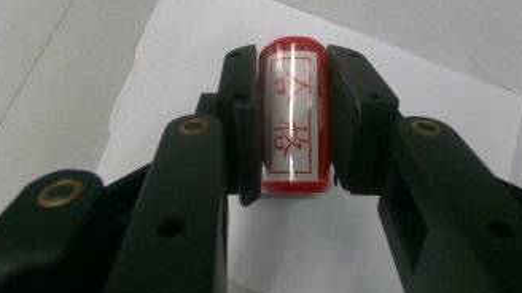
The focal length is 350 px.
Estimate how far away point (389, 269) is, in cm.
12.3
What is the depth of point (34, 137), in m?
0.133
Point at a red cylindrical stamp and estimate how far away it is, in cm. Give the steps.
Location: (293, 117)
Edges: (292, 37), (296, 194)
Size in the image = sqrt((296 - 292)**2 + (194 - 37)**2) = 157 px
Physical size ~ 4.8 cm
Depth = focal length * physical size / size in the image = 350 * 4.8 / 157 = 10.7 cm
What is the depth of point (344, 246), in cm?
12.5
